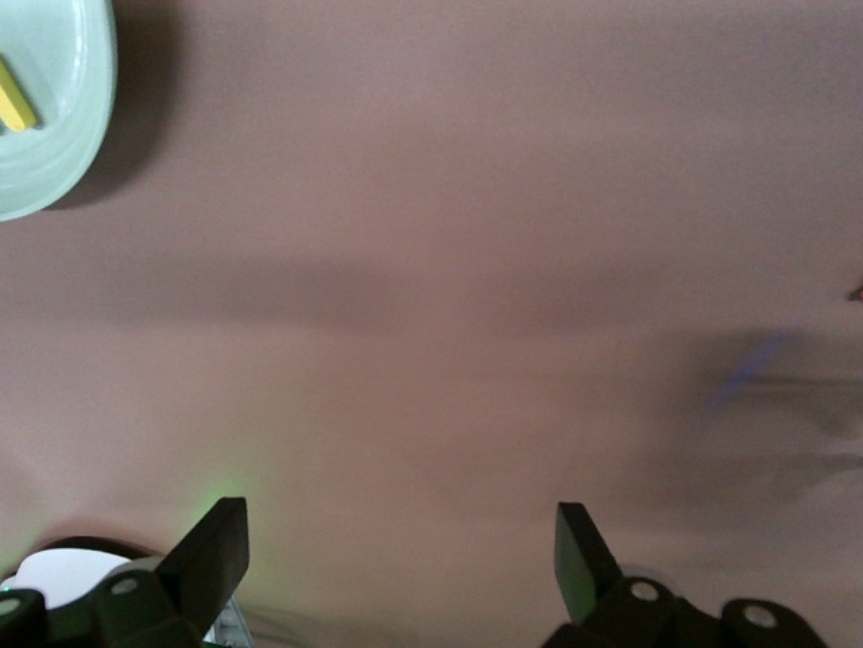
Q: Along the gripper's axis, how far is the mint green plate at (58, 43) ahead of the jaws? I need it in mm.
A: 58
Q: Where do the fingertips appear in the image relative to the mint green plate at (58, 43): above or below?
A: below
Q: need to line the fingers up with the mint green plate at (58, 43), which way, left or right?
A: left
